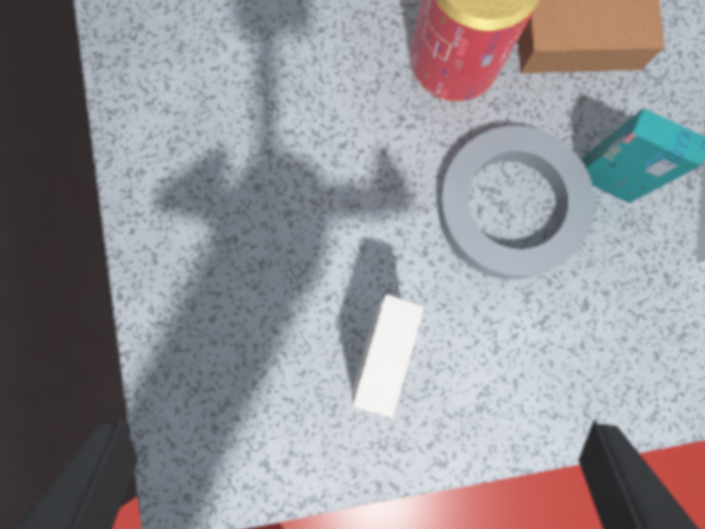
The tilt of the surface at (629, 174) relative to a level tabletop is 90 degrees.
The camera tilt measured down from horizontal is 81 degrees.
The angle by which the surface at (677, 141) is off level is 1 degree.
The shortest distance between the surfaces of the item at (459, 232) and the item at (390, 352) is 6.4 centimetres.
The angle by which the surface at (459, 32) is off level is 89 degrees.
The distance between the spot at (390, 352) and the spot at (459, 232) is 13.6 centimetres.
